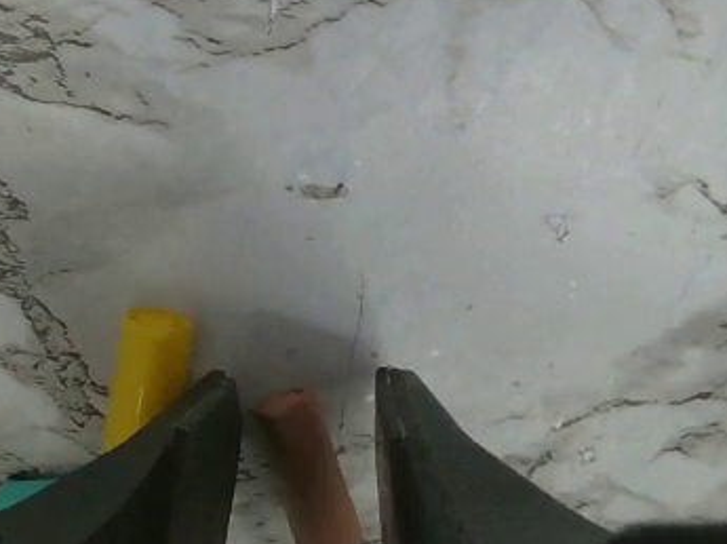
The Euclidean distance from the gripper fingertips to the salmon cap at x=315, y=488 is two centimetres.
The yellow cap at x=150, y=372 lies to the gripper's left.
